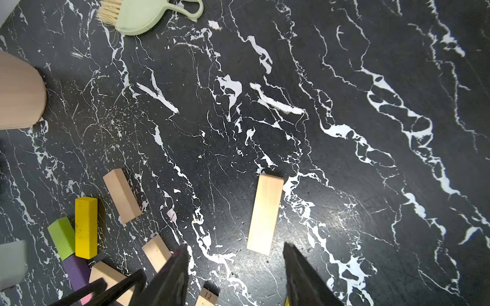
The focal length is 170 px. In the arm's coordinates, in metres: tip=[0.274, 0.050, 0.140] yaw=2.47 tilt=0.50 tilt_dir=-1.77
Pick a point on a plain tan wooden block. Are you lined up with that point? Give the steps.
Plain tan wooden block: pixel (269, 187)
Going straight down, the gripper lands at: (262, 197)
Offset right in the image ≈ 0.008 m
Offset up in the image ≈ 0.012 m
Image right, in the arm's axes = (cos(yaw), sin(yaw)) = (cos(2.47), sin(2.47)) = (-0.783, 0.622)
Image up, in the arm's axes = (-sin(yaw), cos(yaw)) = (-0.622, -0.783)
Move = offset right * image right + offset up * image up = 0.008 * (-0.783, 0.622) + 0.012 * (-0.622, -0.783) = (-0.014, -0.004) m
Goal = tip + move = (0.274, 0.050) + (-0.014, -0.004) = (0.260, 0.046) m
Distance to move = sqrt((-0.014)^2 + (-0.004)^2) = 0.015 m
Lined up (within 0.02 m)? 0.015 < 0.02, so yes
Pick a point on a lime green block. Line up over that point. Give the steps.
Lime green block: pixel (60, 230)
Going straight down, the gripper lands at: (262, 197)
Offset right in the image ≈ -0.340 m
Offset up in the image ≈ -0.076 m
Image right, in the arm's axes = (cos(yaw), sin(yaw)) = (cos(2.47), sin(2.47)) = (-0.783, 0.622)
Image up, in the arm's axes = (-sin(yaw), cos(yaw)) = (-0.622, -0.783)
Move = offset right * image right + offset up * image up = -0.340 * (-0.783, 0.622) + (-0.076) * (-0.622, -0.783) = (0.313, -0.152) m
Goal = tip + move = (0.274, 0.050) + (0.313, -0.152) = (0.587, -0.102) m
Distance to move = sqrt(0.313^2 + (-0.152)^2) = 0.348 m
Already lined up (within 0.02 m)? 0.348 >= 0.02, so no
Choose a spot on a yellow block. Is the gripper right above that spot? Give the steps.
Yellow block: pixel (85, 204)
Going straight down, the gripper lands at: (262, 197)
Offset right in the image ≈ -0.280 m
Offset up in the image ≈ -0.030 m
Image right, in the arm's axes = (cos(yaw), sin(yaw)) = (cos(2.47), sin(2.47)) = (-0.783, 0.622)
Image up, in the arm's axes = (-sin(yaw), cos(yaw)) = (-0.622, -0.783)
Move = offset right * image right + offset up * image up = -0.280 * (-0.783, 0.622) + (-0.030) * (-0.622, -0.783) = (0.238, -0.151) m
Goal = tip + move = (0.274, 0.050) + (0.238, -0.151) = (0.512, -0.101) m
Distance to move = sqrt(0.238^2 + (-0.151)^2) = 0.282 m
Lined up (within 0.02 m)? 0.282 >= 0.02, so no
